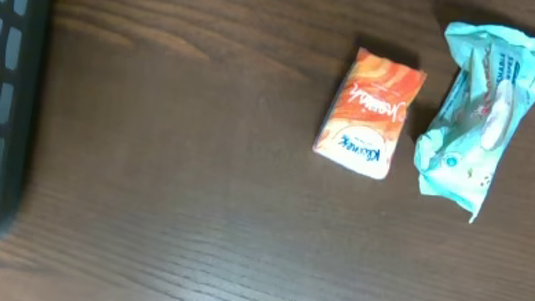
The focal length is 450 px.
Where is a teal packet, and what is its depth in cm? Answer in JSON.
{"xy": [508, 59], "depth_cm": 26.9}
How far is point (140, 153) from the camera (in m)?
0.336
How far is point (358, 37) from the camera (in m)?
0.318
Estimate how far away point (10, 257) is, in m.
0.348
